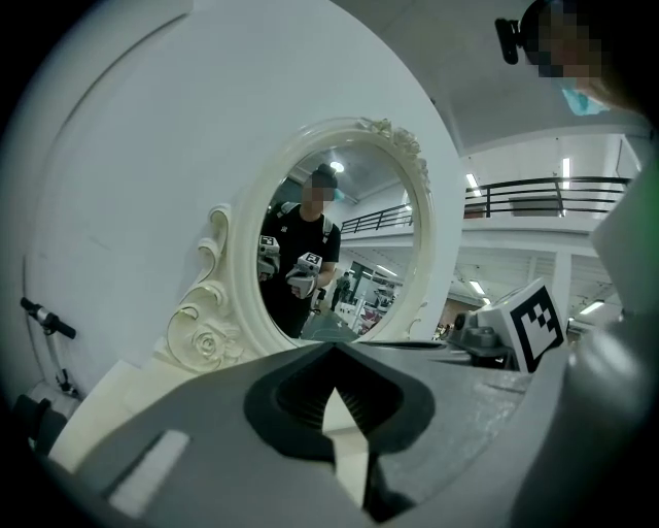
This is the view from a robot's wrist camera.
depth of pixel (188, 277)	23.4 cm
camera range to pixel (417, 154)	37.1 cm
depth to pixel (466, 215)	230.4 cm
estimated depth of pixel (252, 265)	23.9 cm
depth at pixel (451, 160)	59.0 cm
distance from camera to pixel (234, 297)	23.3 cm
